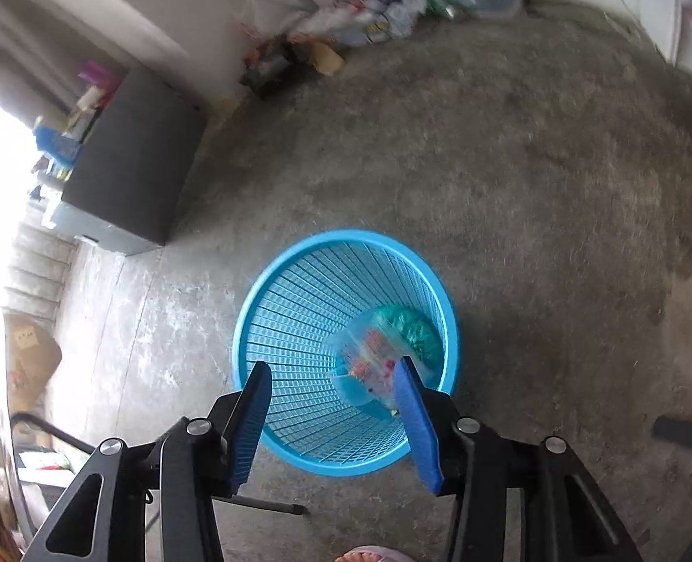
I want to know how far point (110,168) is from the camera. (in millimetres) Depth: 682 mm.
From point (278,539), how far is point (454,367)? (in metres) Best guess: 0.544 m.
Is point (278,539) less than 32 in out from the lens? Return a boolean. True
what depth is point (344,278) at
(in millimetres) It's roughly 389 mm from the lens.
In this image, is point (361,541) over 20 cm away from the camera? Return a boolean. True
